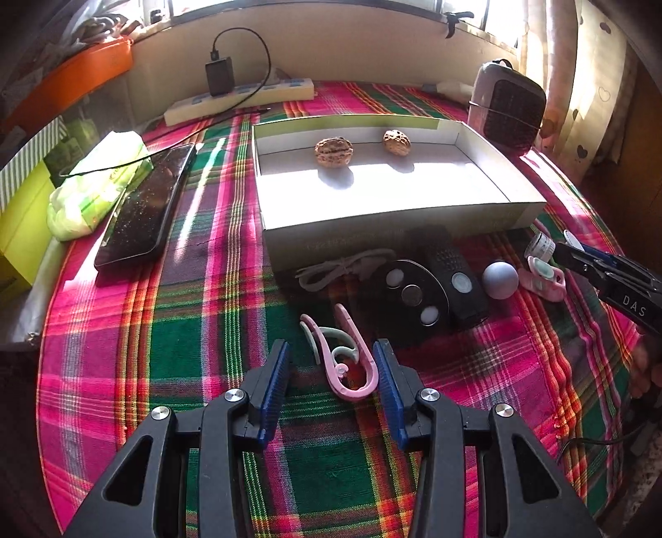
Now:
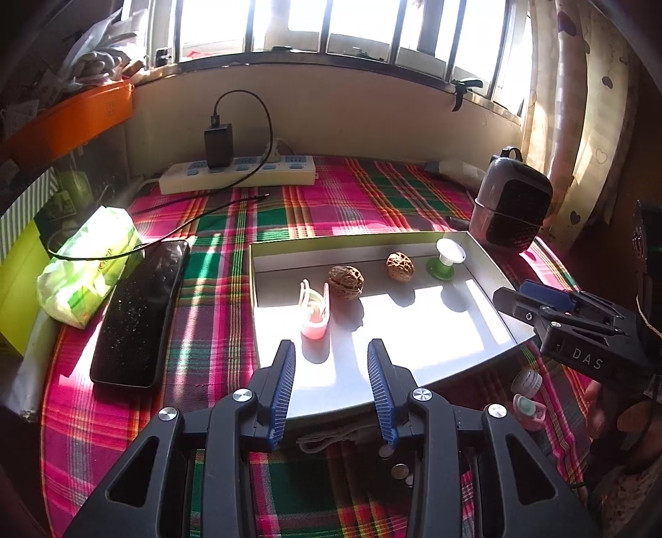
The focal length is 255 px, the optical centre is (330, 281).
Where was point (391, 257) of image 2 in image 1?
[387, 133]
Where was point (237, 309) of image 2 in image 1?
[241, 182]
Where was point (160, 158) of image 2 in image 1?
[163, 101]
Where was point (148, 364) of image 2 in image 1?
[151, 233]
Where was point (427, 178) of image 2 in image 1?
[425, 97]
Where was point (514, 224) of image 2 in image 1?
[510, 123]
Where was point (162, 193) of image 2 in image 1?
[167, 125]
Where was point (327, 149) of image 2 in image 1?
[325, 75]
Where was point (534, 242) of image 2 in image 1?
[536, 153]
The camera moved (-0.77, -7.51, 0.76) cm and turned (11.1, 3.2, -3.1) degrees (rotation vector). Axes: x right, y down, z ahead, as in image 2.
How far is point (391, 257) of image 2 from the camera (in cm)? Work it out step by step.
In image 1: (387, 133)
Lens distortion: too large to triangulate
Depth by eye ≈ 23.4 cm
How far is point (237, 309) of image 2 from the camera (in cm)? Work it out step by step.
In image 1: (241, 182)
Lens distortion: too large to triangulate
Depth by eye ≈ 20.4 cm
